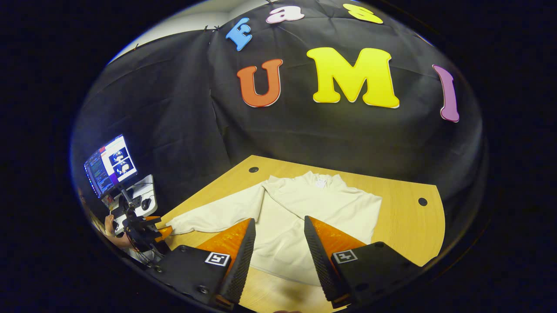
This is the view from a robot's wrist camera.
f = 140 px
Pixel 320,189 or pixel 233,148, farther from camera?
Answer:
Pixel 233,148.
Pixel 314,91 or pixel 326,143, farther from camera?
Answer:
Pixel 326,143.
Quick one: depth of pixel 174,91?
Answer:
0.641 m.
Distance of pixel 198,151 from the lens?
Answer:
0.907 m.
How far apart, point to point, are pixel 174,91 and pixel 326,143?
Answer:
1.040 m.
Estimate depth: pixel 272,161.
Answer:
0.808 m.
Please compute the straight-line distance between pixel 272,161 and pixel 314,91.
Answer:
0.489 m.
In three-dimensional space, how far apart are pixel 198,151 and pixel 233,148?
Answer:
0.273 m.
